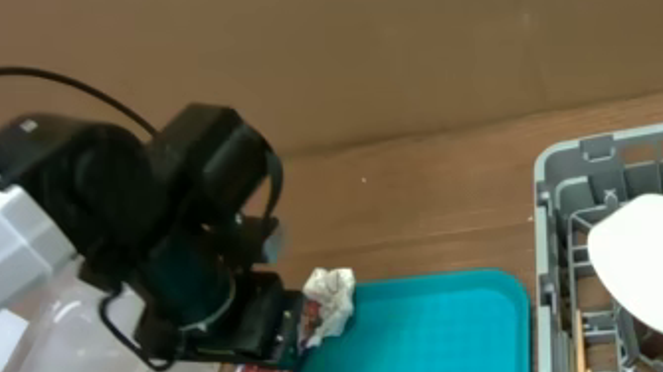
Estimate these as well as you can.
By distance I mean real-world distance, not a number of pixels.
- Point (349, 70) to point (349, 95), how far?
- ~4.1 cm.
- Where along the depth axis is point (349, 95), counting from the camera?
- ~78.7 cm.
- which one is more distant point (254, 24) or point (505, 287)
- Point (254, 24).
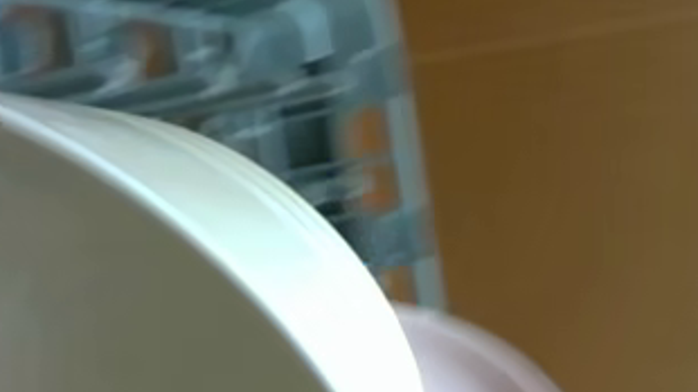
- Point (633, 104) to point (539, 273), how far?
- ~15.0 cm.
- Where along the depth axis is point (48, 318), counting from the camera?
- ~13.7 cm.
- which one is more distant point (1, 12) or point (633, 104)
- Point (633, 104).
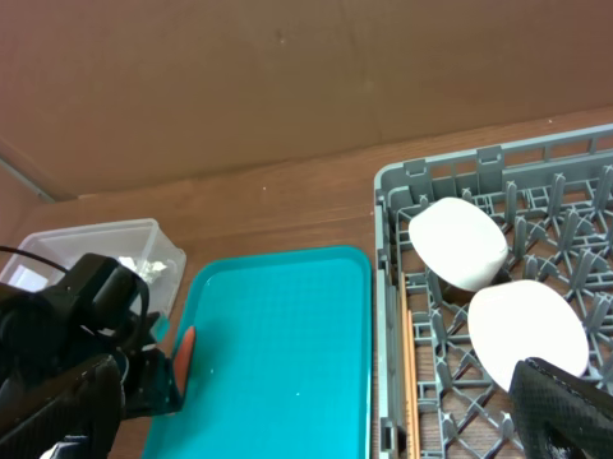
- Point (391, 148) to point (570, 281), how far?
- ~36.3 cm.
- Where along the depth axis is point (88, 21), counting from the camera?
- ~63.0 cm.
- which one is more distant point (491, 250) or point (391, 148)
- Point (391, 148).
